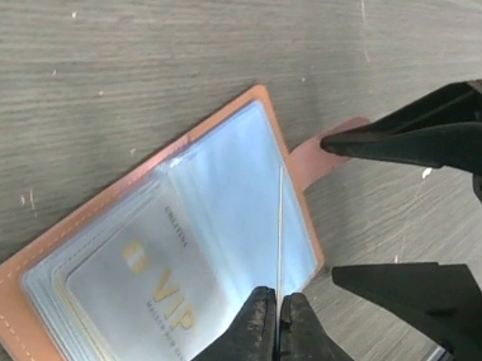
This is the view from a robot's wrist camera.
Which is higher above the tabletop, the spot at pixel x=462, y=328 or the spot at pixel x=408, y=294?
the spot at pixel x=462, y=328
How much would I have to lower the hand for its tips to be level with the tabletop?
0.075 meters
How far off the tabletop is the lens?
0.163 meters
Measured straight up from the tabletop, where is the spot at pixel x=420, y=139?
0.073 meters
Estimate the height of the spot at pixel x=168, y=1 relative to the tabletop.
0.000 meters
